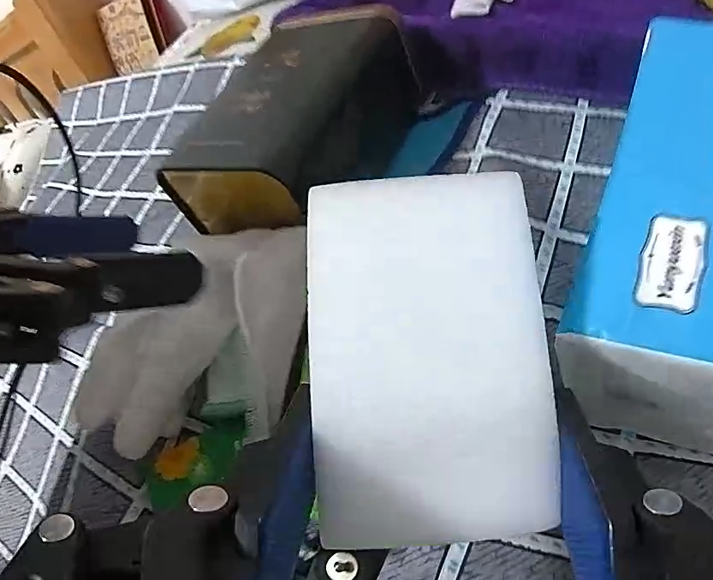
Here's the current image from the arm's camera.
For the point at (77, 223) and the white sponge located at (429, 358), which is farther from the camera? point at (77, 223)
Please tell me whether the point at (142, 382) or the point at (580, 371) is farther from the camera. point at (142, 382)
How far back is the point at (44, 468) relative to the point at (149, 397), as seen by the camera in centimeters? 4.0
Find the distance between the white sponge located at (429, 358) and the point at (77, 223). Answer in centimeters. 18.5
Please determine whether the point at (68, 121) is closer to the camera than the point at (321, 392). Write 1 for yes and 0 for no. 0
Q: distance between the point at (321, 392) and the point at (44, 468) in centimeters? 21.0
